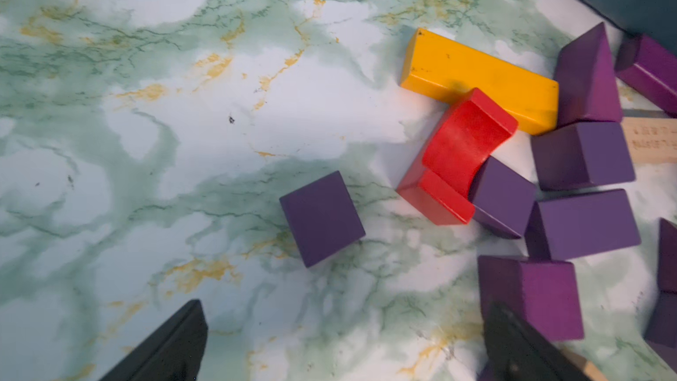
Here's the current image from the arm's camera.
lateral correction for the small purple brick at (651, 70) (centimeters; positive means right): 21
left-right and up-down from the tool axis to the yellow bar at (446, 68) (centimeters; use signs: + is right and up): 6, 5
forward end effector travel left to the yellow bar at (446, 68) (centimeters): 10
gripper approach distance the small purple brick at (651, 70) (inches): 5
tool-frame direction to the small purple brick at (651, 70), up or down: up
